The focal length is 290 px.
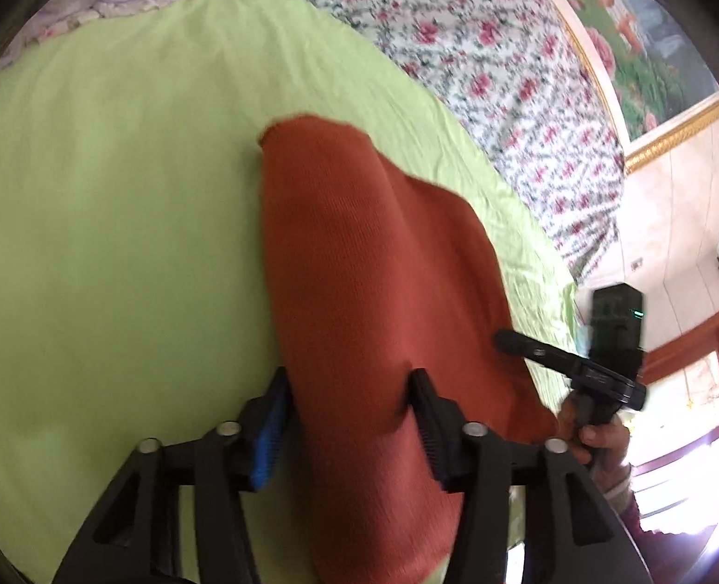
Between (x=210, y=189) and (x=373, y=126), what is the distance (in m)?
0.227

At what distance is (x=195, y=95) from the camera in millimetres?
164

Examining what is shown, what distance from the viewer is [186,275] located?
13.2 centimetres

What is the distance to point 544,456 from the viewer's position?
60mm

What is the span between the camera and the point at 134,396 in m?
0.094

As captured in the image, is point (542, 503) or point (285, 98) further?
point (285, 98)

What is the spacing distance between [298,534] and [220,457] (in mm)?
99

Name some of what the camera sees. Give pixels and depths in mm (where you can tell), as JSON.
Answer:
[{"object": "rust-red knit garment", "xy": [358, 267]}, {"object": "light green sheet", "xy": [103, 221]}, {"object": "wood-framed window", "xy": [682, 383]}, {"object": "floral bedcover", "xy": [497, 82], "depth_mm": 351}]

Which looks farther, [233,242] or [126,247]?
[233,242]

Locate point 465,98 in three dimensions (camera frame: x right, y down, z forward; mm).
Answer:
(181, -327, 384)

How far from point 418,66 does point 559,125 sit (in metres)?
0.311

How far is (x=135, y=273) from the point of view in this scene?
113 mm

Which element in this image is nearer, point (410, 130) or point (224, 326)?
point (224, 326)

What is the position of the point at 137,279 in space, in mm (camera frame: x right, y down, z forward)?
(-111, -7, 113)

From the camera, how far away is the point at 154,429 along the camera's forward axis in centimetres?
9.3

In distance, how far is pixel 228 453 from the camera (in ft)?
0.216

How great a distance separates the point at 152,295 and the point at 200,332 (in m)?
0.032

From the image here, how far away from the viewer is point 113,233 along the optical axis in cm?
10.9
